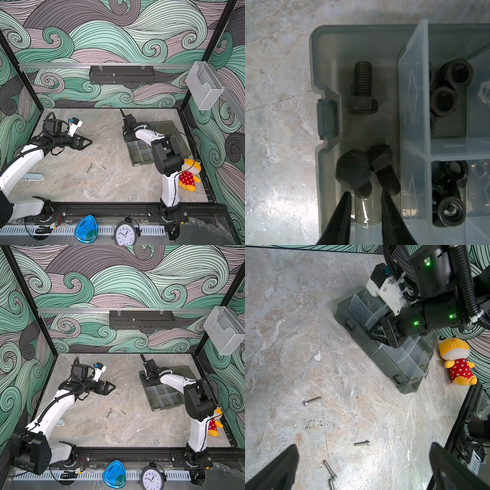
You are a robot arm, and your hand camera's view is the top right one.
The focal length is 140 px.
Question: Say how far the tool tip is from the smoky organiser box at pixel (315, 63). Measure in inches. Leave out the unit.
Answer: 3.6

